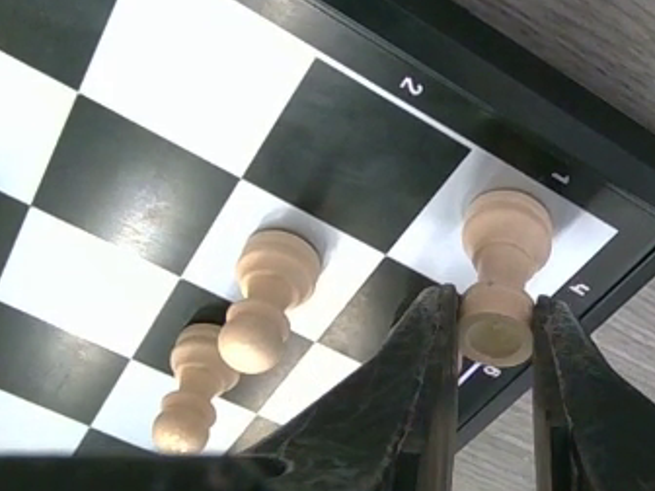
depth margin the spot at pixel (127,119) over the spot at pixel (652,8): 0.9 inches
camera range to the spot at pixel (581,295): 6.6 inches
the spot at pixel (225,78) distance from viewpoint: 6.0 inches
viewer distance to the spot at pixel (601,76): 6.0 inches
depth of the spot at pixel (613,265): 6.3 inches
